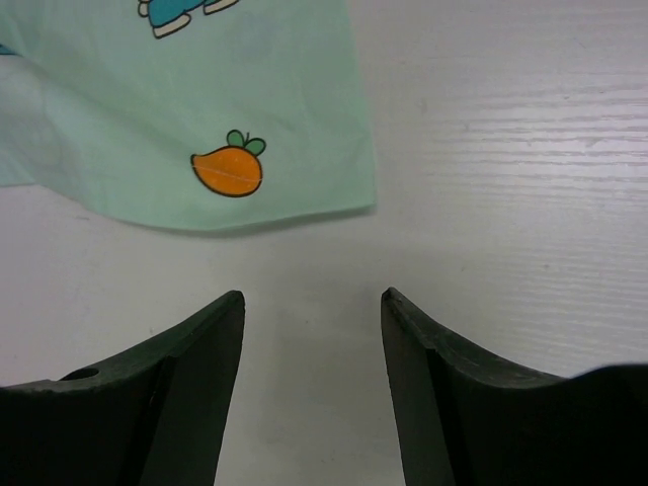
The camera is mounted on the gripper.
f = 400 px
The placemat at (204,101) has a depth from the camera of 20.5cm.
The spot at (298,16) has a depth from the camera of 18.5cm.
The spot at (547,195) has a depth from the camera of 15.2cm.
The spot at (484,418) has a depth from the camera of 5.3cm.
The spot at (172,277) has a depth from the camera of 21.6cm.
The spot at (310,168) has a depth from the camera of 18.6cm.
